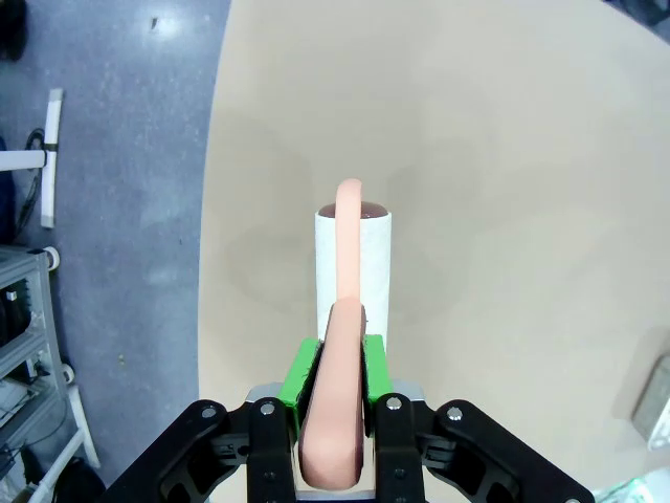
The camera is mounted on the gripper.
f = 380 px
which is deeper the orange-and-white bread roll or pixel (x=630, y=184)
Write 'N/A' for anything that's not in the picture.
N/A
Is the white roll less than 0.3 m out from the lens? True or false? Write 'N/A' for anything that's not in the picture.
True
